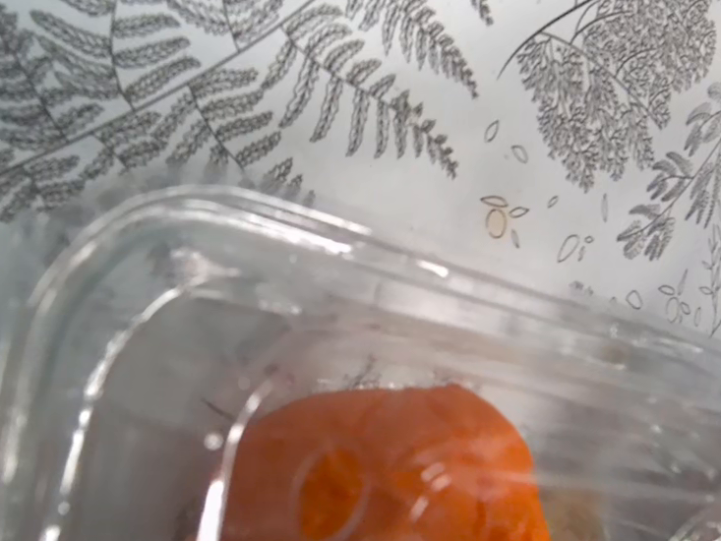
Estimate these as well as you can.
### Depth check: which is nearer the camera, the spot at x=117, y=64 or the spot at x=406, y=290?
The spot at x=117, y=64.

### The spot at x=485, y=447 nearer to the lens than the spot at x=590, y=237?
Yes.

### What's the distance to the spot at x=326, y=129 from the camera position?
About 0.140 m.

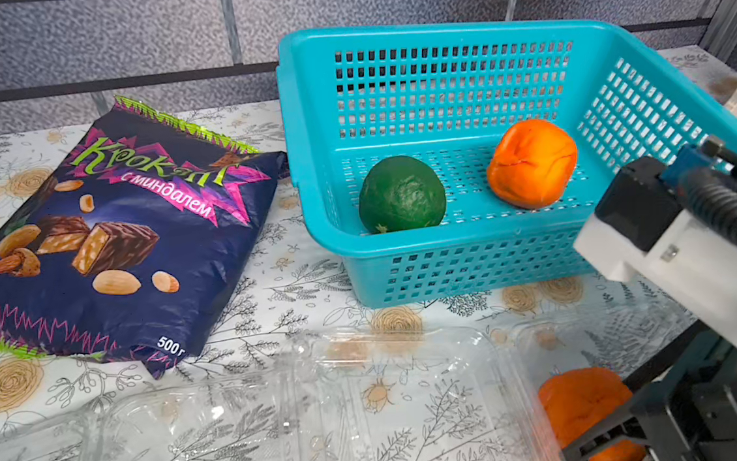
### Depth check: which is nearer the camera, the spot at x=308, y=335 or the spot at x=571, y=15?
The spot at x=308, y=335.

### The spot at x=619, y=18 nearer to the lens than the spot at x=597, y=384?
No.

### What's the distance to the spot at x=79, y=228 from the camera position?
About 0.305 m.

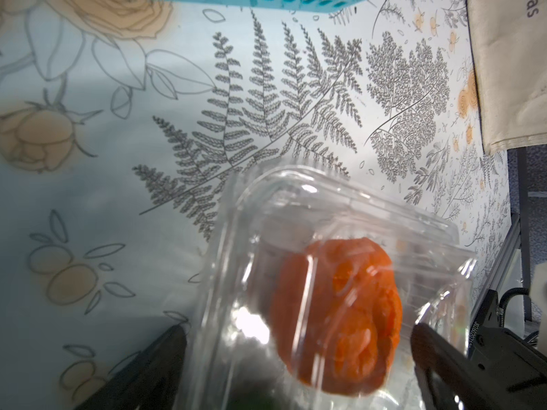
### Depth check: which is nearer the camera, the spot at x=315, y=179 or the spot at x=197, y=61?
The spot at x=197, y=61.

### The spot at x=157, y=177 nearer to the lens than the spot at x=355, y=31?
Yes.

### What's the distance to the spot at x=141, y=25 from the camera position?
About 0.089 m.

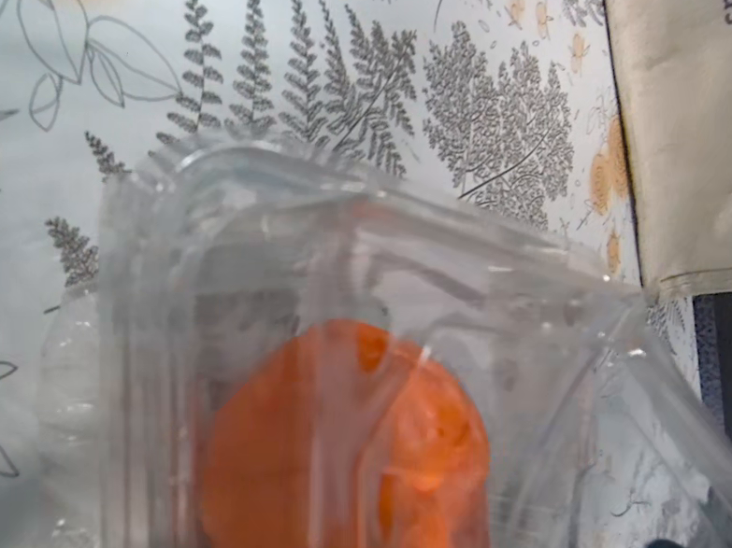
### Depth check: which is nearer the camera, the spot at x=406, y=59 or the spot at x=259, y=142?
The spot at x=259, y=142.

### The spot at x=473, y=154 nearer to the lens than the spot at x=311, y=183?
No.

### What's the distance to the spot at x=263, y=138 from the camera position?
About 0.162 m.

